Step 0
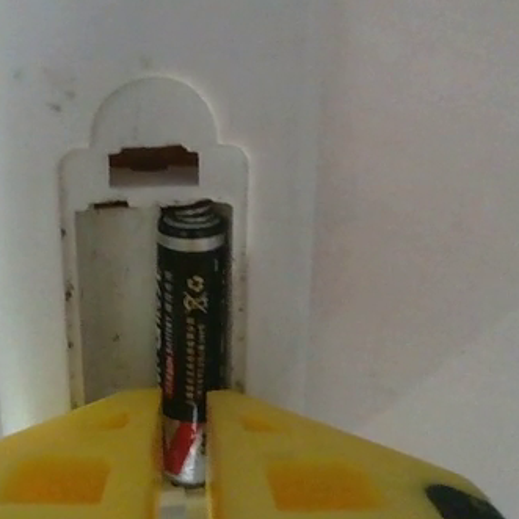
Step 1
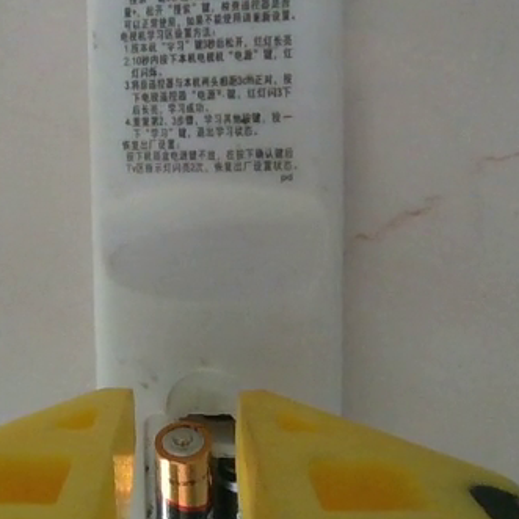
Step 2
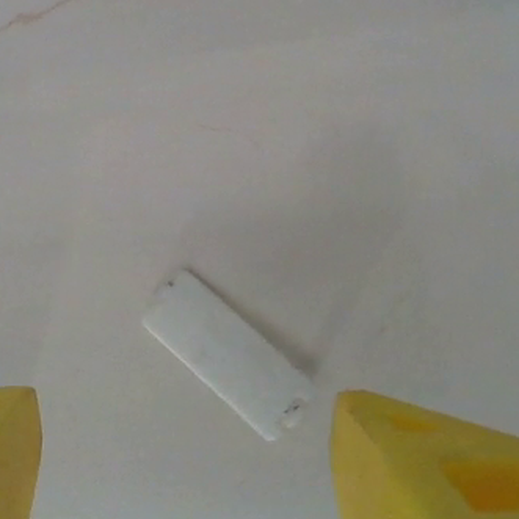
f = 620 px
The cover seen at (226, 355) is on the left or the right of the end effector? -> right
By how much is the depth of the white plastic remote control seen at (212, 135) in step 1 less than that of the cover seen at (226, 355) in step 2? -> 97 millimeters
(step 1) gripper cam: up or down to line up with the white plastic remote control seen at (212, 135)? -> up
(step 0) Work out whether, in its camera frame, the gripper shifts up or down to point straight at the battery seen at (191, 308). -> up
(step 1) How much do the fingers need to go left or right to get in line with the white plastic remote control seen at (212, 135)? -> 5 millimeters to the right
